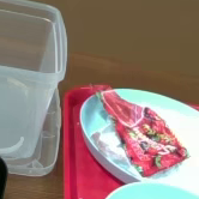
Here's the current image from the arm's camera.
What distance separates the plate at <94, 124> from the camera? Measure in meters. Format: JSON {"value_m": 0.441}
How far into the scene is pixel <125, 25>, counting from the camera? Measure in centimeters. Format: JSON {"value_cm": 60.9}
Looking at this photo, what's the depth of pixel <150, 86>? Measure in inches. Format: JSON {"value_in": 22.9}
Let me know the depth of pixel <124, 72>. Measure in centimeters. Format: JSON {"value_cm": 59.9}
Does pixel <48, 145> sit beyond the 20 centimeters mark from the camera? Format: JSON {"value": true}
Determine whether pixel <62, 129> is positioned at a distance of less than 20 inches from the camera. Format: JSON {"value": true}
